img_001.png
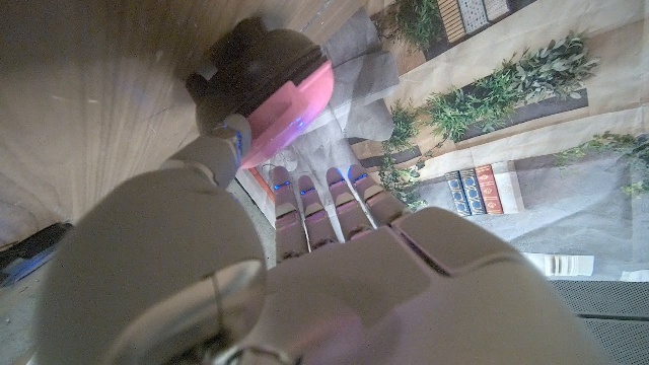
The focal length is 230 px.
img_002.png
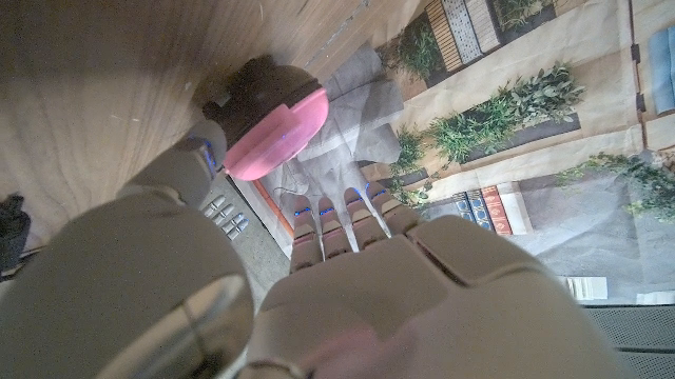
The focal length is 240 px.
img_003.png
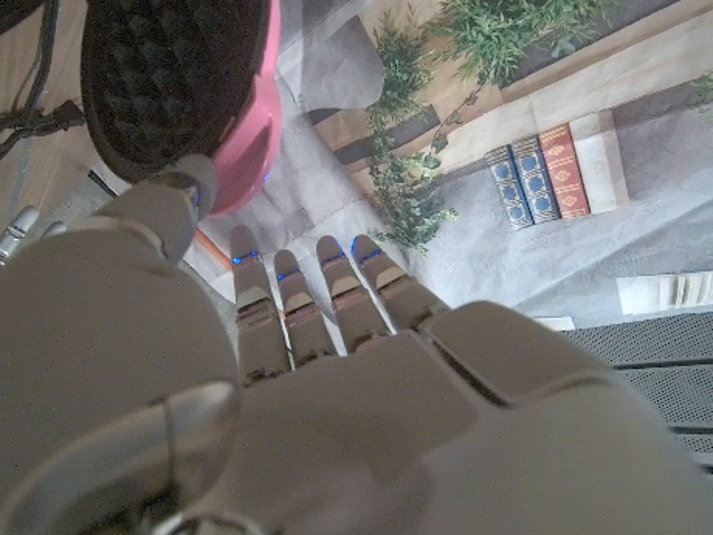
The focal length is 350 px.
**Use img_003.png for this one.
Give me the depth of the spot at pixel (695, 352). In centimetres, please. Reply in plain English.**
It's roughly 123.7 centimeters from the lens.

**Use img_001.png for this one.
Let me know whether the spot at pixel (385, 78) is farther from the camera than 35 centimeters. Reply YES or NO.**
YES

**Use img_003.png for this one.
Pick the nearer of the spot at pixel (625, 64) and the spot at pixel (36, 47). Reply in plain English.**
The spot at pixel (36, 47) sits closer.

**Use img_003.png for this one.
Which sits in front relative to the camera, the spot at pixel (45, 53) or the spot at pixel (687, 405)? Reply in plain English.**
The spot at pixel (45, 53), it seems.

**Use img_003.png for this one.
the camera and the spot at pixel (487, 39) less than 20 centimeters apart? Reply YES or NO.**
NO

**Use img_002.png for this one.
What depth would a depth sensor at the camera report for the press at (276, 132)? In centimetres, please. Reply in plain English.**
Its depth is about 16.8 centimeters.

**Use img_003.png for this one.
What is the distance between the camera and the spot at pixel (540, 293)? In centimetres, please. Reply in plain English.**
About 69.1 centimeters from the camera.

